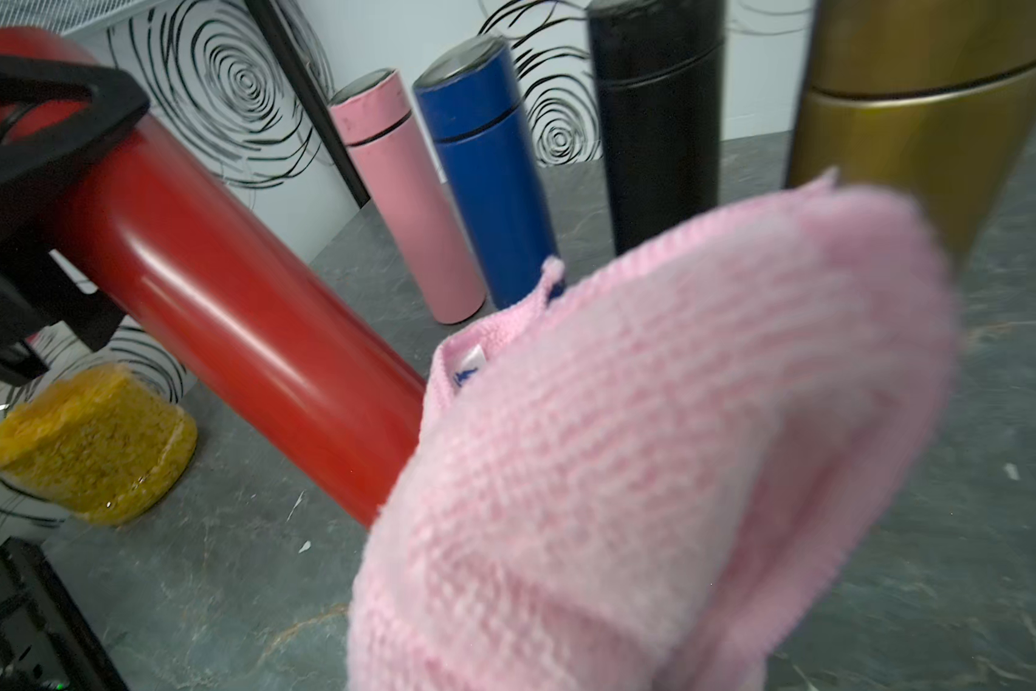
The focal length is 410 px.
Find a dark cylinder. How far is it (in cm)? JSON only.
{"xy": [658, 41], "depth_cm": 18.4}
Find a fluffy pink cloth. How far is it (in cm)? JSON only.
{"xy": [694, 345], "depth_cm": 4.5}
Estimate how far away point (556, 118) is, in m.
0.611
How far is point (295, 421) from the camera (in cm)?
15.7
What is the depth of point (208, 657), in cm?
30.5
